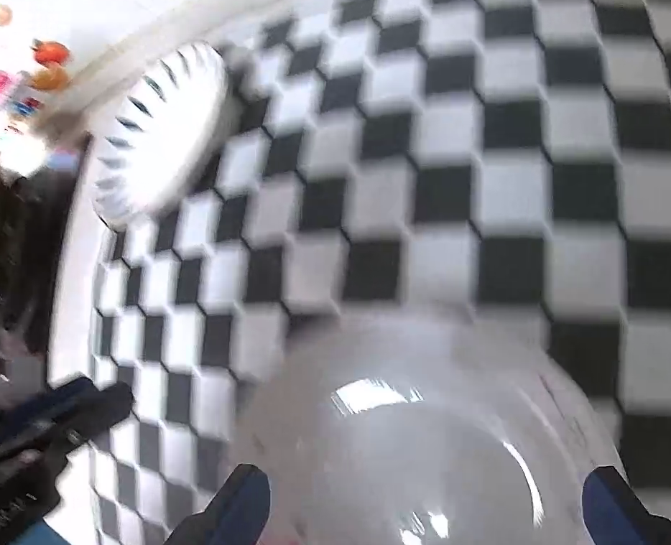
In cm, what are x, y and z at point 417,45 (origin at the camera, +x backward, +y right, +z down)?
(-28.2, 4.9, -16.3)

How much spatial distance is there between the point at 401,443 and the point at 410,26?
0.283m

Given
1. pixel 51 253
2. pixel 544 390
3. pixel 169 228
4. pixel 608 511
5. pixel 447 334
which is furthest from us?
pixel 51 253

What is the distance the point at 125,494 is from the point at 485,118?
0.412 metres

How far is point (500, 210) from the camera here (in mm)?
226

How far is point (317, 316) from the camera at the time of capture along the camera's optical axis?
0.874 ft

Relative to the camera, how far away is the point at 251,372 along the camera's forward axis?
28.3 cm

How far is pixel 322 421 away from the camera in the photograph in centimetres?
22.5

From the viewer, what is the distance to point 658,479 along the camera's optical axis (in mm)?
152

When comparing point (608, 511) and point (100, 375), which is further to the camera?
point (100, 375)

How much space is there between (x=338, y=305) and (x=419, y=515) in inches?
5.02

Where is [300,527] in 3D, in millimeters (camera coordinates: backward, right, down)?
(-223, -26, 143)

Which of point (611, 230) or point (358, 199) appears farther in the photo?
point (358, 199)

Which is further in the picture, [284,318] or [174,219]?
[174,219]

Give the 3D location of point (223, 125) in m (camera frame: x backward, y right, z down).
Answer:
(-0.352, -0.098, -0.125)

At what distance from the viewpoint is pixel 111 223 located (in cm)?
37.6

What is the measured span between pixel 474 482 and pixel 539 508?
3.6cm

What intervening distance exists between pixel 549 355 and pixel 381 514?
0.124 metres

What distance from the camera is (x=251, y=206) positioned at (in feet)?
1.037

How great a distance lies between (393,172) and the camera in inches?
10.40

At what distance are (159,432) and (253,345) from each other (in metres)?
0.123

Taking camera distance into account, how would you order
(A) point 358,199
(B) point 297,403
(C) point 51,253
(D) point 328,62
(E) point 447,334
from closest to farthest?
(E) point 447,334
(B) point 297,403
(A) point 358,199
(D) point 328,62
(C) point 51,253

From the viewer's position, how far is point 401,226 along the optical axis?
0.253 m
